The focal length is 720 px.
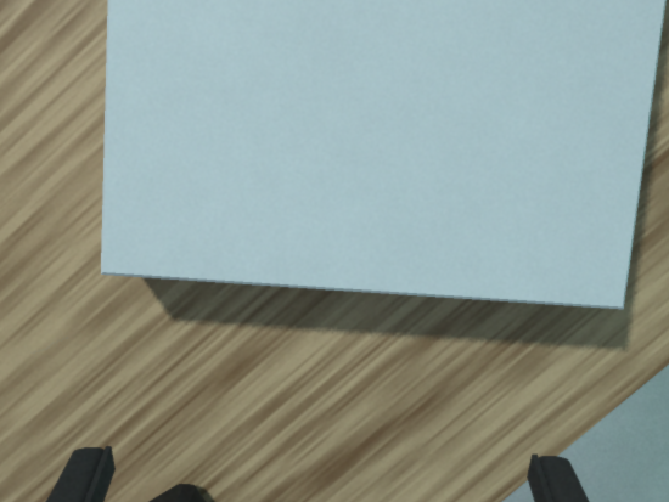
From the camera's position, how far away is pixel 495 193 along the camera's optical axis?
182 mm

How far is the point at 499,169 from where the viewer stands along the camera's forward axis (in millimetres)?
181

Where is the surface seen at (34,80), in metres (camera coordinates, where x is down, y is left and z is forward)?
(-0.048, 0.084, 0.202)

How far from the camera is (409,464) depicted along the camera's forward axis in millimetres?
222

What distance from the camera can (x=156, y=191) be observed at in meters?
0.179

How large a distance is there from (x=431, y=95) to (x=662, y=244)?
9.1 cm

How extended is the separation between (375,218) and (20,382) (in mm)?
119

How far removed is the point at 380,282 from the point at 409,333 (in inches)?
1.49

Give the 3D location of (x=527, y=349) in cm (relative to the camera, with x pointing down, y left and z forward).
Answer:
(3.0, -5.9, 21.8)

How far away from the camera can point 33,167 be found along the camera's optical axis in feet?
0.673

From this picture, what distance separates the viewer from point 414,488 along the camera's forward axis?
22.3 centimetres

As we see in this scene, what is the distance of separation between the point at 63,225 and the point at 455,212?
11.2 cm

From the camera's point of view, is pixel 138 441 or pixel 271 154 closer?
pixel 271 154

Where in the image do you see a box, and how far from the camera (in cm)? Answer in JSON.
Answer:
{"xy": [381, 127], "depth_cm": 17.9}

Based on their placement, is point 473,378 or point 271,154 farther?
point 473,378

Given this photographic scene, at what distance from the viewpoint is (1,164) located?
0.205 metres

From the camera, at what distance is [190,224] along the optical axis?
18.0cm
